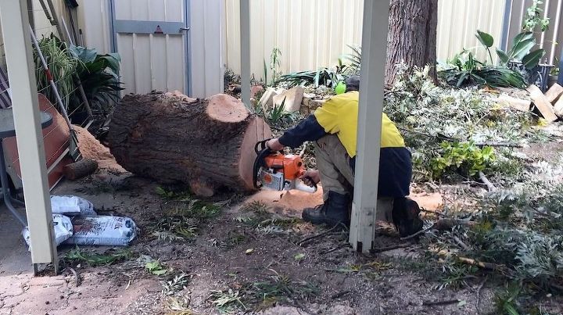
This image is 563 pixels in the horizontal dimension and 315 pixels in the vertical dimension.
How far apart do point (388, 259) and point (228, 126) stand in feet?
5.40

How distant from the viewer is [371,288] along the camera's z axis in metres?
2.87

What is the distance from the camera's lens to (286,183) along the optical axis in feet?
12.5

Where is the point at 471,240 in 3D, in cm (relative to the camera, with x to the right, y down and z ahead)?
(119, 52, 321)

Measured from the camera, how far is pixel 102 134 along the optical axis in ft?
19.7

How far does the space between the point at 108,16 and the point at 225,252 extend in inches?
183

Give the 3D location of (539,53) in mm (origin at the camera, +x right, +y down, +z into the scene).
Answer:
(3932, -1587, 7844)

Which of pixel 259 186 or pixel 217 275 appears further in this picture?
pixel 259 186

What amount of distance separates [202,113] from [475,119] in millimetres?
3513

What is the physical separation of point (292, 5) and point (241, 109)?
16.3 ft

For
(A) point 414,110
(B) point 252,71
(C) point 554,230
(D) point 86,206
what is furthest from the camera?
(B) point 252,71

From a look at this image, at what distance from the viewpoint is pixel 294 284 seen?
2.90m

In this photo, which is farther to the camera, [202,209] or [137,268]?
[202,209]

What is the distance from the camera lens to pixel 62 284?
2.92 meters

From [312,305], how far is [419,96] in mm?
4352

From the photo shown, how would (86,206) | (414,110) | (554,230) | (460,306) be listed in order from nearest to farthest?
(460,306) → (554,230) → (86,206) → (414,110)

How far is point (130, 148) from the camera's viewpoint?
4480 mm

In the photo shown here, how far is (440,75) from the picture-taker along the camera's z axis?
772 cm

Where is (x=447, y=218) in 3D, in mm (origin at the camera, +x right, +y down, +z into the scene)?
(1159, 425, 3584)

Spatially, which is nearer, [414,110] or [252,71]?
[414,110]

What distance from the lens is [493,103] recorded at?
6.34m

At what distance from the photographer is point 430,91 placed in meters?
6.46

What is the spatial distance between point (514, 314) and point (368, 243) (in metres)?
0.99
